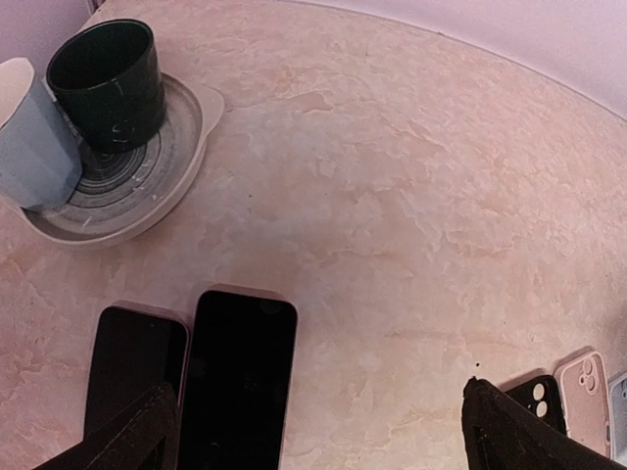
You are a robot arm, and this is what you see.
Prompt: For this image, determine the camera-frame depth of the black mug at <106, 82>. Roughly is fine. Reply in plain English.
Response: From the lens, the black mug at <106, 82> is about 19 cm away.

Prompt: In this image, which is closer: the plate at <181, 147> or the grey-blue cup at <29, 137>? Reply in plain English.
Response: Of the plate at <181, 147> and the grey-blue cup at <29, 137>, nearest the camera position is the grey-blue cup.

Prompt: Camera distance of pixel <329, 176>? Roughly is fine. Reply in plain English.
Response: From the lens, pixel <329, 176> is about 29 cm away.

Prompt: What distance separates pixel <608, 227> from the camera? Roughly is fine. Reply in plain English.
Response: The camera depth at pixel <608, 227> is 33 cm.

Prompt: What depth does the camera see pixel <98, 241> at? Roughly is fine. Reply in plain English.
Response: The camera depth at pixel <98, 241> is 22 cm.

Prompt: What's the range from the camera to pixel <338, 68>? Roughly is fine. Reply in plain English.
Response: In camera coordinates, pixel <338, 68> has a depth of 35 cm.

